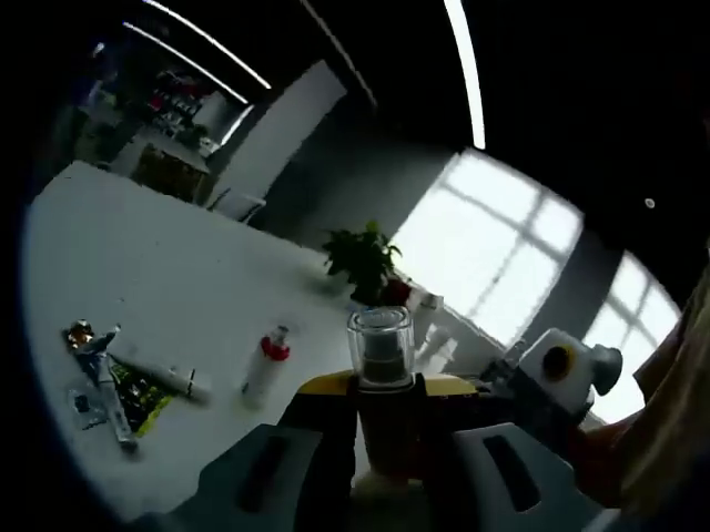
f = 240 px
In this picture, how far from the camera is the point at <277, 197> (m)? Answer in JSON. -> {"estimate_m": 3.26}
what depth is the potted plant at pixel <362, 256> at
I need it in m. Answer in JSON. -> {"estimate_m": 1.05}
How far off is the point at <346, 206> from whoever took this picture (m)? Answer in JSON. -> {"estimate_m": 2.83}
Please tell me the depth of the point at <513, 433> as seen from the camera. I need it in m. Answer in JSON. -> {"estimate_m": 0.05}
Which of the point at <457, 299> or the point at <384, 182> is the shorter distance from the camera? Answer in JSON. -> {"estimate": "point at <457, 299>"}
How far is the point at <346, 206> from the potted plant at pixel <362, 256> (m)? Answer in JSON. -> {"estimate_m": 1.95}
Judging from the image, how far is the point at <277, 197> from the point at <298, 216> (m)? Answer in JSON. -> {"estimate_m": 0.62}
